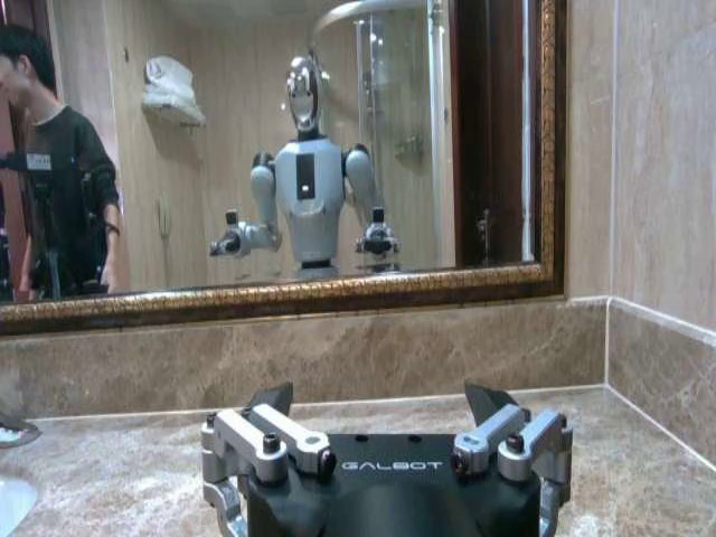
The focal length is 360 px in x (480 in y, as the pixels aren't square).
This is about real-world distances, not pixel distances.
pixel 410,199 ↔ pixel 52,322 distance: 83.4 inches.
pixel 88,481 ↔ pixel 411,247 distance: 83.3 inches.
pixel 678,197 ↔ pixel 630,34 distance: 8.7 inches.
